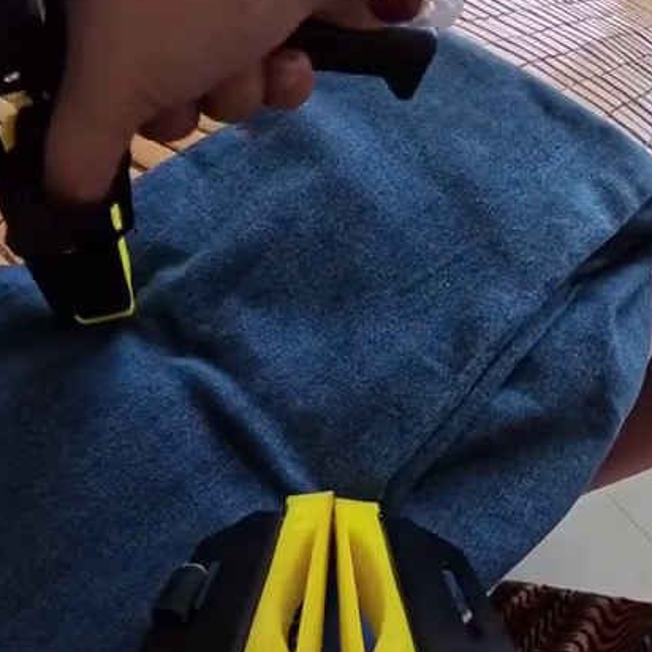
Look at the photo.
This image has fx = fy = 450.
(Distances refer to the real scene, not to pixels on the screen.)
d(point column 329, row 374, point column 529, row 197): 5.8 in
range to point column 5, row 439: 7.0 in
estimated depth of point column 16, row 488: 6.5 in
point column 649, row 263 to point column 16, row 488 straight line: 14.1 in
